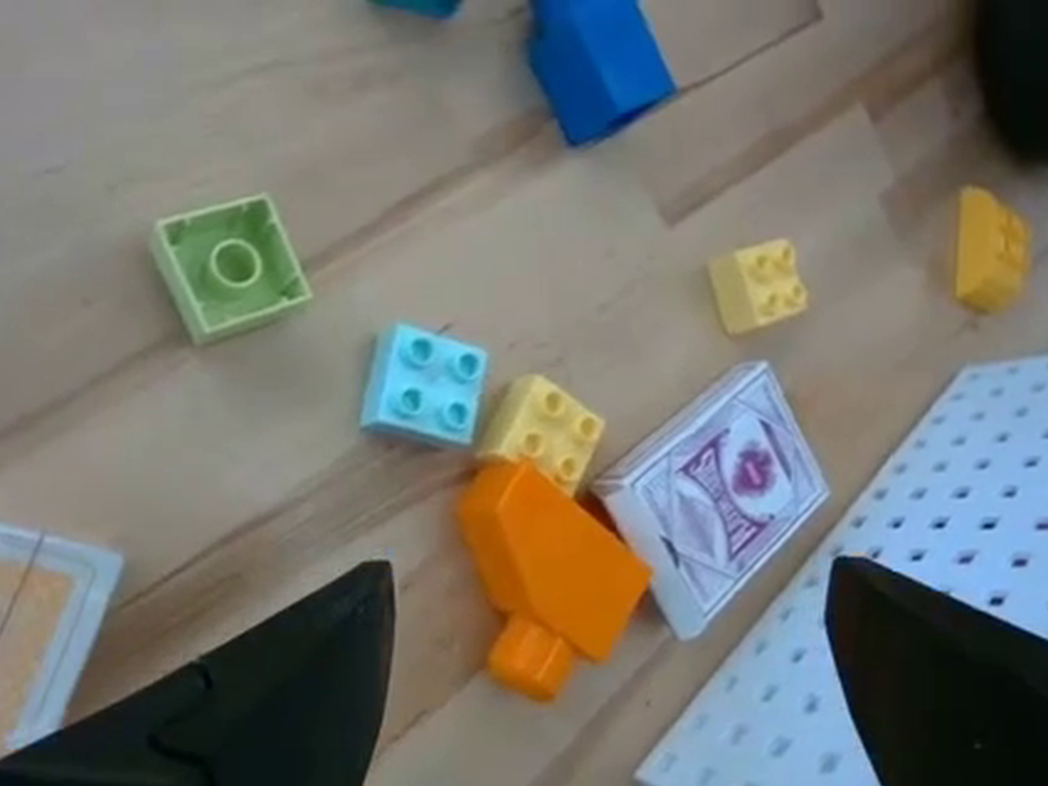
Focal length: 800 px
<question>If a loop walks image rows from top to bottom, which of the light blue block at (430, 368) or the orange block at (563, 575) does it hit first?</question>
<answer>the light blue block</answer>
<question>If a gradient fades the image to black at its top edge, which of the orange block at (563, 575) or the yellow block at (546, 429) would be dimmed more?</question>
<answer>the yellow block</answer>
